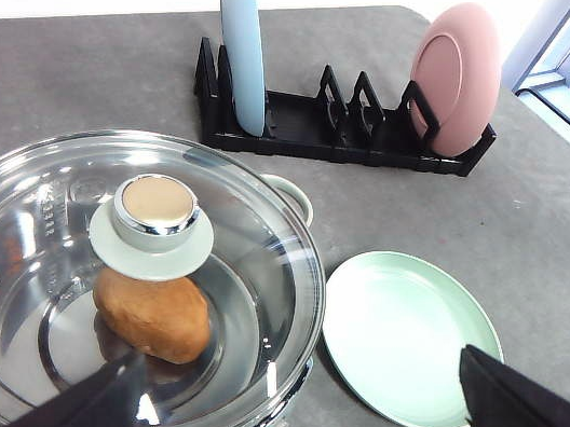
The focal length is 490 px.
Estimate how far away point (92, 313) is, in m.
0.40
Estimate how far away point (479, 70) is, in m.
0.61
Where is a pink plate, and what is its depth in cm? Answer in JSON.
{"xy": [453, 78], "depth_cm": 65.0}
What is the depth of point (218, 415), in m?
0.29
